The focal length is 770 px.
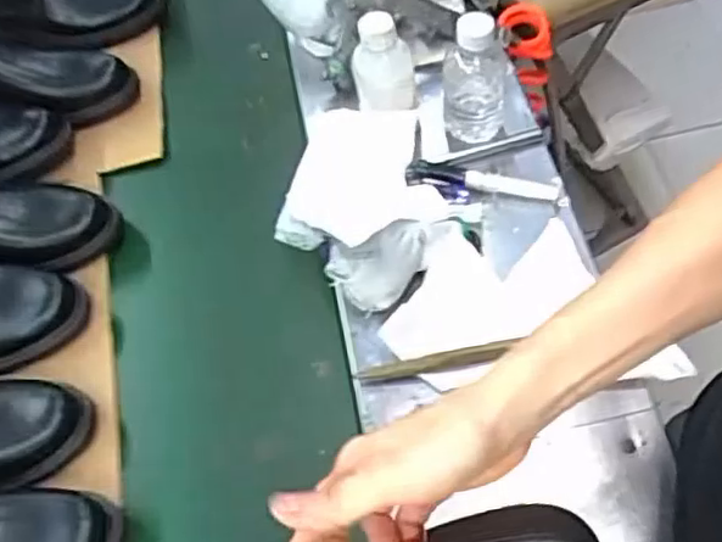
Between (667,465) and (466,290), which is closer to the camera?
(667,465)

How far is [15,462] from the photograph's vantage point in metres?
0.657

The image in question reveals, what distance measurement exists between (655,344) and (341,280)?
1.123ft

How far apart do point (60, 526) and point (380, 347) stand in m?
0.278

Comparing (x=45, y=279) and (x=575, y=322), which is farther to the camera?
(x=45, y=279)

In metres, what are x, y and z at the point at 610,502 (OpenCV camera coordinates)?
(0.190, 0.174, 0.563)

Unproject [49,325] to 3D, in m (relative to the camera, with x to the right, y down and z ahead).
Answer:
(-0.279, 0.049, 0.738)

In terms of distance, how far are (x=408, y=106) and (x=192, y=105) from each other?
0.941 feet

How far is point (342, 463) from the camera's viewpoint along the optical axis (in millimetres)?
368

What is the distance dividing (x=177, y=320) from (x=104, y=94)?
28.2 cm

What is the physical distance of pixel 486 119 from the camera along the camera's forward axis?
29.38 inches

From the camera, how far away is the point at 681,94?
2084 millimetres

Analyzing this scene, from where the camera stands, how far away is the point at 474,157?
0.747 metres

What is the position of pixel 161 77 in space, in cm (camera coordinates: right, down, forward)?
(-22.4, -22.4, 91.0)

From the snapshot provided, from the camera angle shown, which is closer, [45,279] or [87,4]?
[45,279]

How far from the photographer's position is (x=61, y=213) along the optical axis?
0.785 metres

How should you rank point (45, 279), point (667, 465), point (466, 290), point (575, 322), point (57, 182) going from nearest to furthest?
1. point (575, 322)
2. point (667, 465)
3. point (466, 290)
4. point (45, 279)
5. point (57, 182)

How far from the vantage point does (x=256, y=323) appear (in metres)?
0.785

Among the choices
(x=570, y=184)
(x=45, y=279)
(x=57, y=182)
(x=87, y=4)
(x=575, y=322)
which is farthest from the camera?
(x=570, y=184)

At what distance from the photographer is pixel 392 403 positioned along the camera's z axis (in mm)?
632

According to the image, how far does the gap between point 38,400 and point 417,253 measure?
0.338 meters

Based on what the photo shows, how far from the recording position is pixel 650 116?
126.4cm

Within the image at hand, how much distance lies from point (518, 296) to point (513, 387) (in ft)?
1.076
